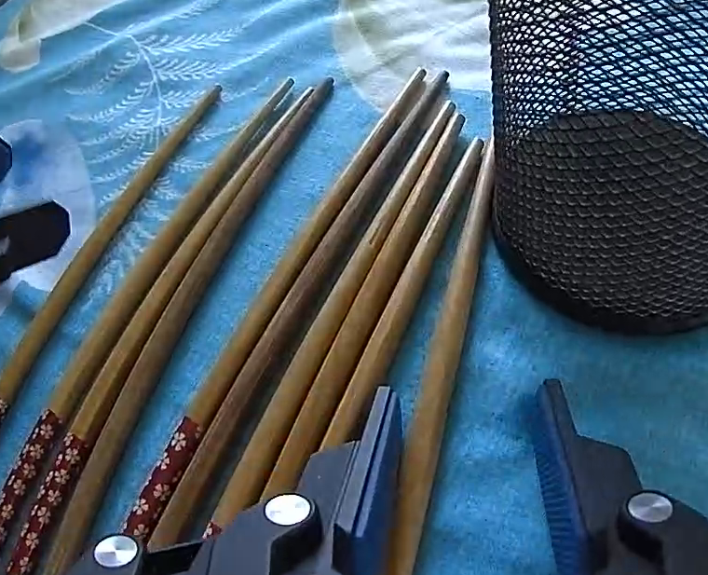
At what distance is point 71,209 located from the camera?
0.21 metres

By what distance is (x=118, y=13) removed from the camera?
0.31 m

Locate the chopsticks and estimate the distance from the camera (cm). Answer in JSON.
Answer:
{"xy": [311, 271], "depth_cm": 15.8}

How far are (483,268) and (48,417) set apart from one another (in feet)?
0.44

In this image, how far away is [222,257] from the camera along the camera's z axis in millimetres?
174

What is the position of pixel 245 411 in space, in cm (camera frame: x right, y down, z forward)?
(-2.8, 3.1, 14.1)

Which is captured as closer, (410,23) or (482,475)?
(482,475)

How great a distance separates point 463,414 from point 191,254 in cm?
9.6

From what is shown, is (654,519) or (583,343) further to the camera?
(583,343)

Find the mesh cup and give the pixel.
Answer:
[656, 85]

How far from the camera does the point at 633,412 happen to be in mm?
119

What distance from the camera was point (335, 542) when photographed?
8.0cm

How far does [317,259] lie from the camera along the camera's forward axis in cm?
16.0

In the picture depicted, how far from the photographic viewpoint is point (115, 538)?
7.6 cm

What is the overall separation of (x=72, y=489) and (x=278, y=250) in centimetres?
9.4

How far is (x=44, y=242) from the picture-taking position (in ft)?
0.51

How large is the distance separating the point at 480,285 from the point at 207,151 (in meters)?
0.12

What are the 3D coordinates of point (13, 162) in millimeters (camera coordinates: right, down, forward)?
(-171, -57, 242)

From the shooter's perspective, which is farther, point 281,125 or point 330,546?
point 281,125
